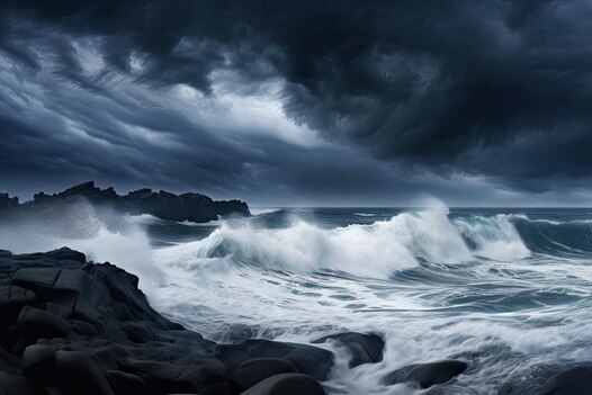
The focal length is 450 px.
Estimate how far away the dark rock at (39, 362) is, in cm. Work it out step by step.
Edge pixels: (21, 360), (55, 360)
Physical size ~ 29.4 cm
Size in pixels = 55 - 21 = 34 px
Depth = focal length * physical size / size in pixels = 450 * 29.4 / 34 = 389.1 cm
